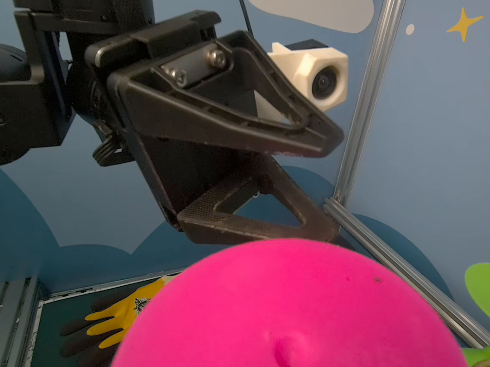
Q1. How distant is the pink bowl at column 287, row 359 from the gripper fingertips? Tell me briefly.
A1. The pink bowl at column 287, row 359 is located 0.039 m from the end effector's fingertips.

